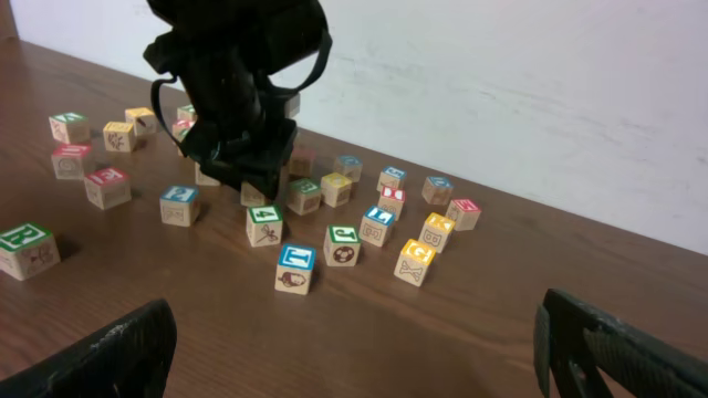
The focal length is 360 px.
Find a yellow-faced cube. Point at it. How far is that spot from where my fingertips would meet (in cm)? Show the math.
Where the fingertips would meet: pixel (349, 329), depth ≈ 9.5 cm
Yellow-faced cube: pixel (416, 255), depth ≈ 35.7 cm
Ahead = object depth - fingertip depth = 35.7 - 9.5 = 26.2 cm
Right of the fingertips ≈ 6.6 cm
Down from the fingertips ≈ 2.3 cm
Straight-line distance = √(ahead² + right² + down²) = √(26.2² + 6.6² + 2.3²) = 27.1 cm
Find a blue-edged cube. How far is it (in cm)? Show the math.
Location: (295, 261)
Edges: (290, 292), (299, 247)
Size in the image = √((299 - 290)² + (292 - 247)²) = 46 px
Real size ≈ 4.1 cm
Distance = focal length · real size / size in the image = 360 · 4.1 / 46 = 32.1 cm
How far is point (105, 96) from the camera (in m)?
0.628
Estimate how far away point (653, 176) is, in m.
0.526
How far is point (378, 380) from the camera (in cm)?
26.8
